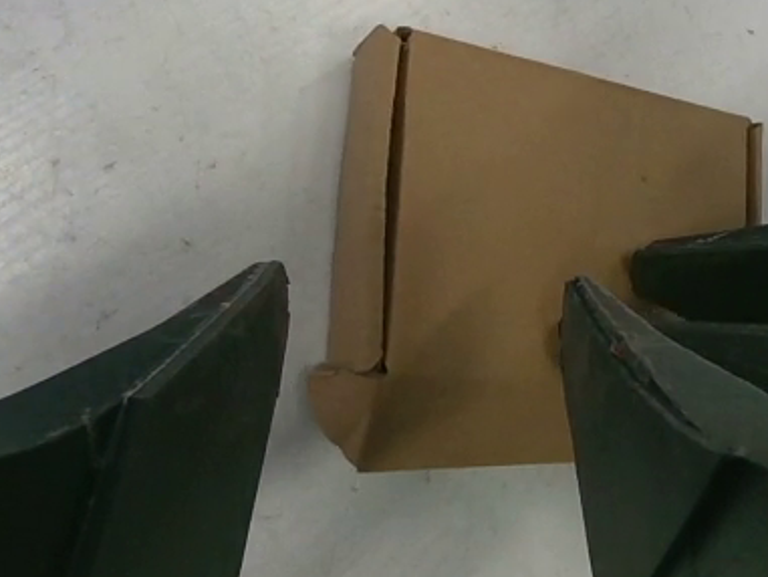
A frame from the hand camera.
Does the ray from the fingers go within 5 cm of the cardboard at [502, 176]?
=> yes
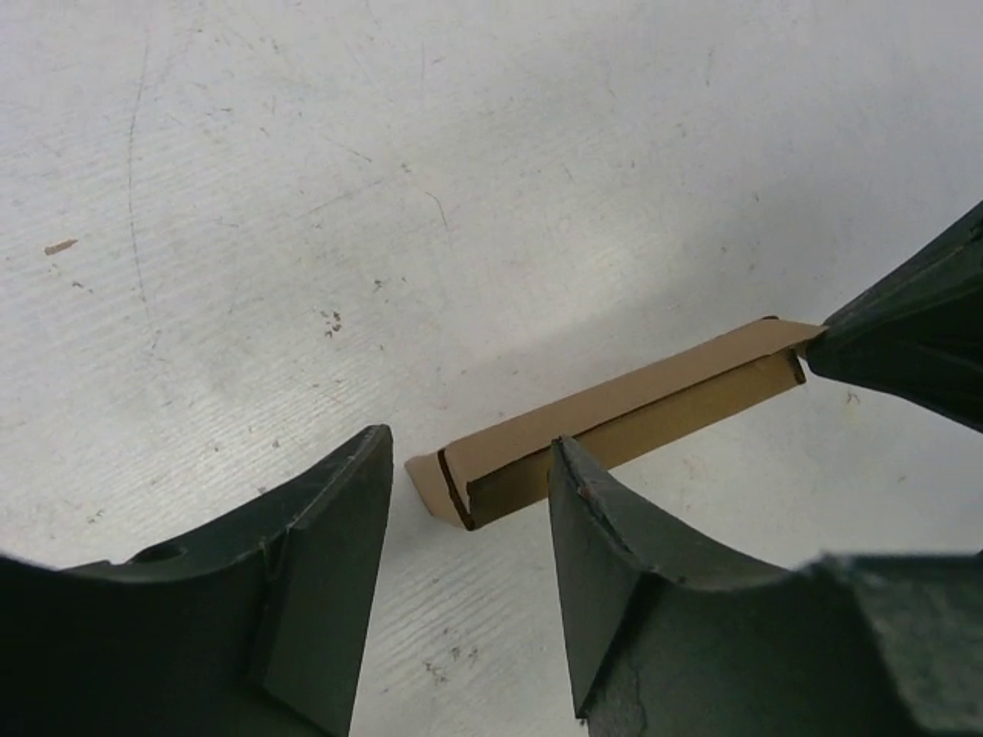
Does the ray from the fingers go within 1.6 cm of the cardboard at [483, 476]?
=> no
